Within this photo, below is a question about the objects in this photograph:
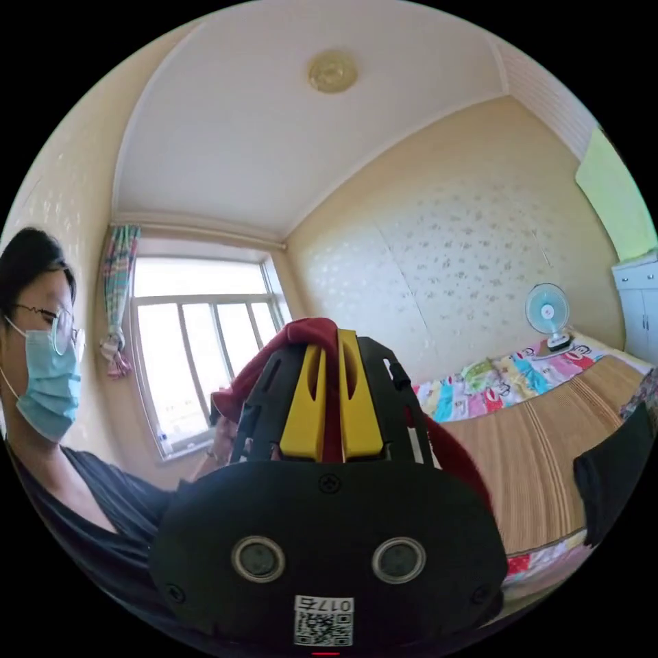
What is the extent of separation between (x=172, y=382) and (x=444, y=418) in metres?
2.109

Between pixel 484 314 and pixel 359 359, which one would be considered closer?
pixel 359 359

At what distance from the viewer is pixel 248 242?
2.104 metres

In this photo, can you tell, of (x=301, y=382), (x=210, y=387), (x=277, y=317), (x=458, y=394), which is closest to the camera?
(x=301, y=382)

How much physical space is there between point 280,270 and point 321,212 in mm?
905

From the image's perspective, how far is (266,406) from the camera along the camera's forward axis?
0.236ft

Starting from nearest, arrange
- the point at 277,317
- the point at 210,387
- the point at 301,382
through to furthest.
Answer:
the point at 301,382 → the point at 210,387 → the point at 277,317

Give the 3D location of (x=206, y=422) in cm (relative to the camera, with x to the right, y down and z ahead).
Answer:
(-110.8, 77.6, 143.1)

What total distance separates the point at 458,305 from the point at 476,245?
1.740ft

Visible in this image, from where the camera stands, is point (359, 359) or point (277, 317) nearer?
point (359, 359)

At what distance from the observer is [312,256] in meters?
2.262

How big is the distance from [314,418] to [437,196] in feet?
6.616

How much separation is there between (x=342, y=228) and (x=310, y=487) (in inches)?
89.45

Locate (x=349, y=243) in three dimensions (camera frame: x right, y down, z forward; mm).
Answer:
(212, -994, 1926)

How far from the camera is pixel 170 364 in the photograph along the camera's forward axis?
4.555ft

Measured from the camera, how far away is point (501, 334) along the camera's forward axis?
3.856ft

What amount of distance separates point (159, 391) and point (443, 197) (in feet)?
9.865

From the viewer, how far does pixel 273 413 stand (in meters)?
0.069

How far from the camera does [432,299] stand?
1.507 metres

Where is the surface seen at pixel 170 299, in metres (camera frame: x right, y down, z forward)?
(-1.598, -0.373, 1.527)

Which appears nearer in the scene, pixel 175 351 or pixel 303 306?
pixel 175 351

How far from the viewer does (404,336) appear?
1.713m

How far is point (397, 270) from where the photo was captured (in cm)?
166.0
